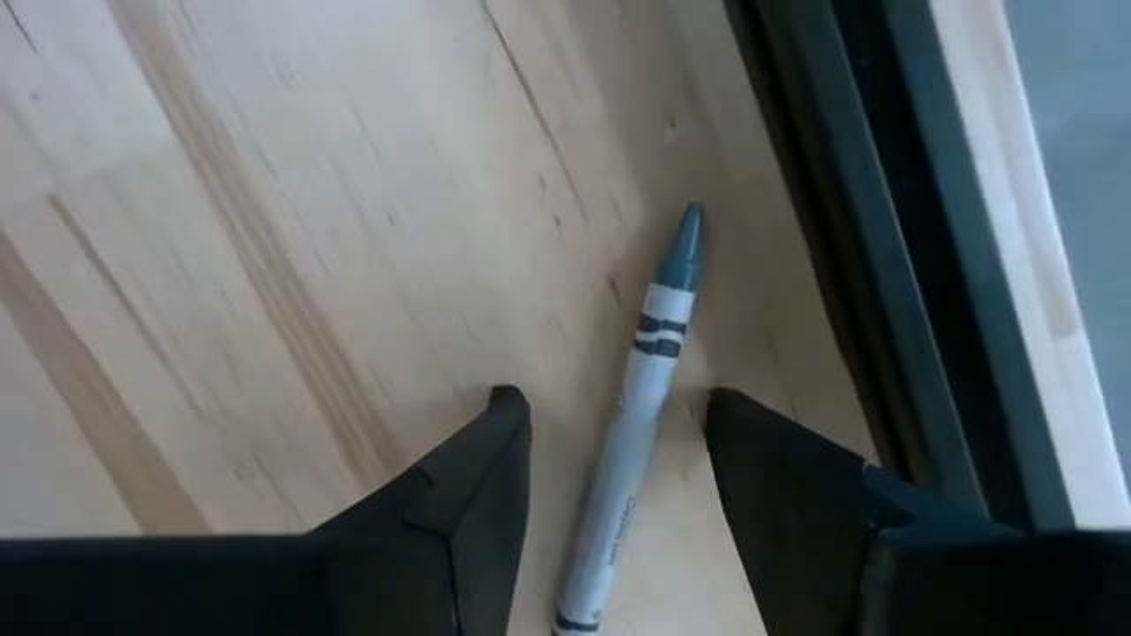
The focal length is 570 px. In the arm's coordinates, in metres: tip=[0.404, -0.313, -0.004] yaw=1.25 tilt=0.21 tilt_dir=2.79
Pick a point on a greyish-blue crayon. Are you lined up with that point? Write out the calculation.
Greyish-blue crayon: at (645, 416)
Spot straight below the gripper: (631, 414)
Offset right in the image: about 0.001 m
Offset up in the image: about 0.003 m
Image right, in the arm's axes = (cos(yaw), sin(yaw)) = (cos(1.25), sin(1.25)) = (0.315, 0.949)
Image up, in the arm's axes = (-sin(yaw), cos(yaw)) = (-0.949, 0.315)
Move = offset right * image right + offset up * image up = 0.001 * (0.315, 0.949) + 0.003 * (-0.949, 0.315) = (-0.003, 0.002) m
Target = tip + move = (0.404, -0.313) + (-0.003, 0.002) = (0.401, -0.311) m
Distance to move = sqrt((-0.003)^2 + 0.002^2) = 0.004 m
Lined up (within 0.02 m)? 0.004 < 0.02, so yes
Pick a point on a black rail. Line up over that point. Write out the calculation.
Black rail: at (849, 265)
Spot straight below the gripper: (631, 414)
Offset right in the image: about 0.036 m
Offset up in the image: about 0.029 m
Image right, in the arm's axes = (cos(yaw), sin(yaw)) = (cos(1.25), sin(1.25)) = (0.315, 0.949)
Image up, in the arm's axes = (-sin(yaw), cos(yaw)) = (-0.949, 0.315)
Move = offset right * image right + offset up * image up = 0.036 * (0.315, 0.949) + 0.029 * (-0.949, 0.315) = (-0.016, 0.043) m
Target = tip + move = (0.404, -0.313) + (-0.016, 0.043) = (0.388, -0.270) m
Distance to move = sqrt((-0.016)^2 + 0.043^2) = 0.046 m
Lined up before the move (within 0.02 m)? 0.046 >= 0.02, so no
